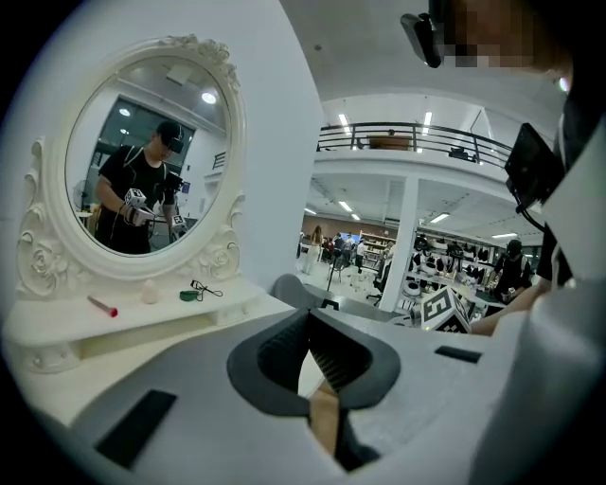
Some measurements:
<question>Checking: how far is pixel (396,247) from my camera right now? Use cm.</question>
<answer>209.7 centimeters.</answer>
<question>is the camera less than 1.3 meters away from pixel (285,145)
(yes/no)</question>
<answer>Yes.</answer>
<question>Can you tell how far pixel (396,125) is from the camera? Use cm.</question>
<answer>218.3 centimeters.</answer>
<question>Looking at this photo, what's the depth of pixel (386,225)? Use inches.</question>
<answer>175.9 inches.</answer>
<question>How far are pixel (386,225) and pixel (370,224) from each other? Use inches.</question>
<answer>21.8 inches.</answer>
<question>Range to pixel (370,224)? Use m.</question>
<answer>4.660 meters.</answer>
